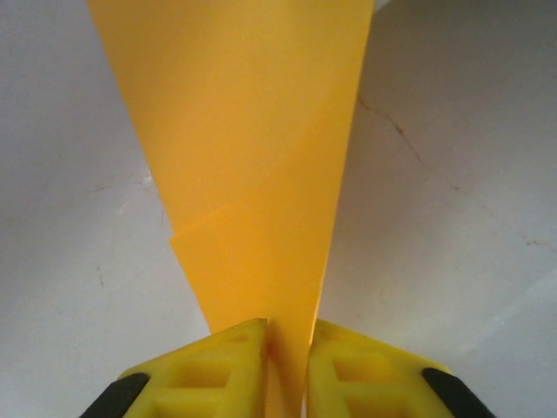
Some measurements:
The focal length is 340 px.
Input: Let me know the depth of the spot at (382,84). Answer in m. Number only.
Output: 0.104
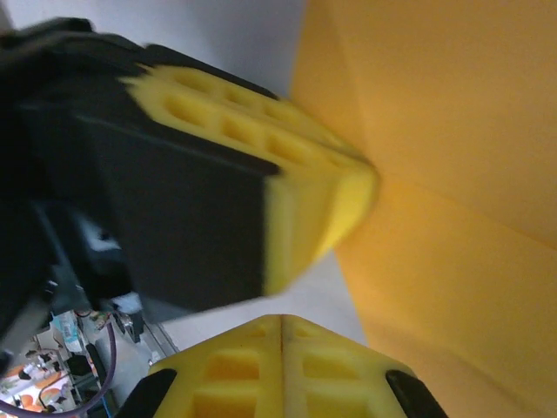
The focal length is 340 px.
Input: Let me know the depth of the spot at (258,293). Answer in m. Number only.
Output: 0.083
